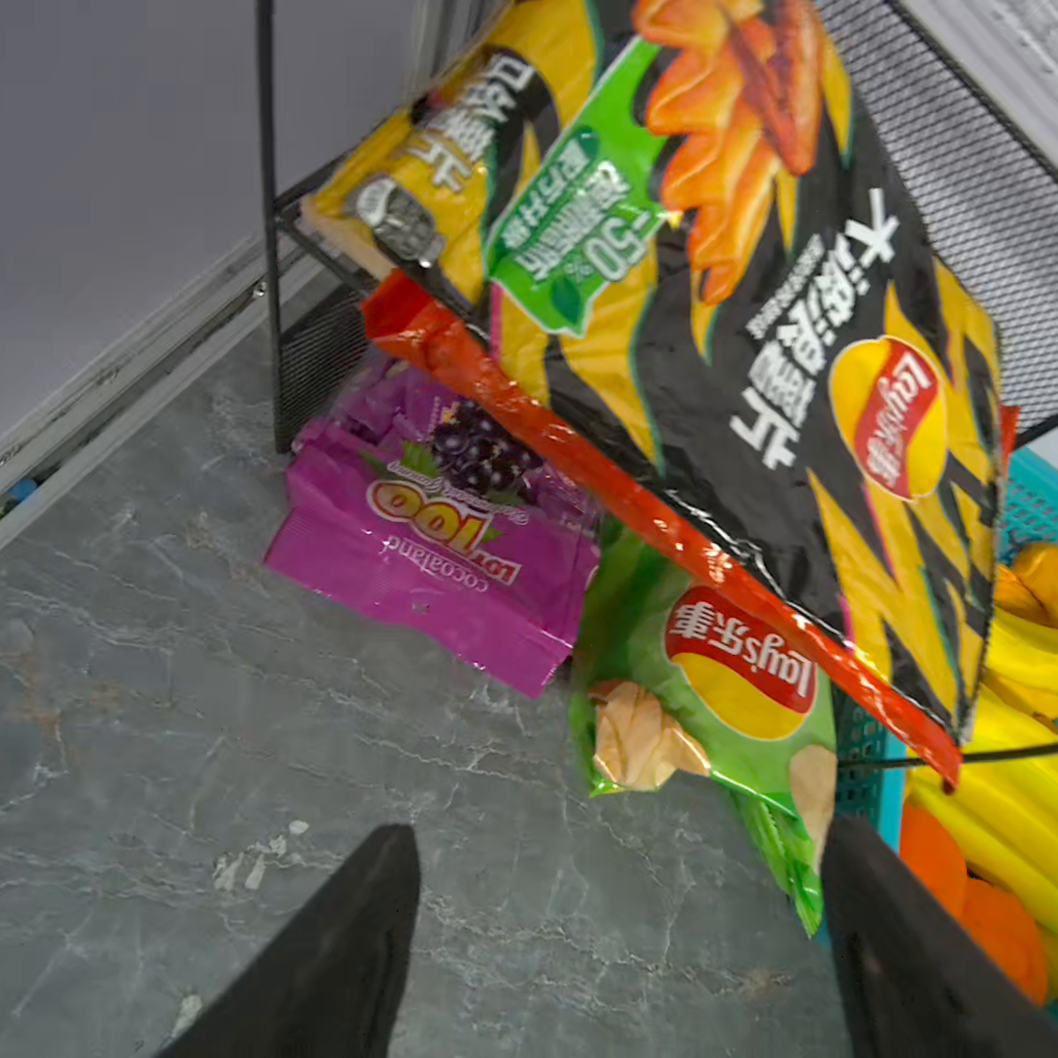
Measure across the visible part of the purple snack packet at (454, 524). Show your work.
True span ≈ 13.4 cm
Edges: (295, 446), (586, 589)
Apparent span = sqrt((586 - 295)^2 + (589 - 446)^2) = 324 px
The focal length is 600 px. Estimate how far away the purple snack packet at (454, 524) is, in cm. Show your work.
Depth = focal length * true span / apparent span = 600 * 13.4 / 324 = 24.8 cm
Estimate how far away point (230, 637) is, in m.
0.278
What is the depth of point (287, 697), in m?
0.280
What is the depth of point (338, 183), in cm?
12.8
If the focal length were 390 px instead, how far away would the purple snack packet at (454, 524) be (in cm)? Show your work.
Depth = focal length * true span / apparent span = 390 * 13.4 / 324 = 16.1 cm
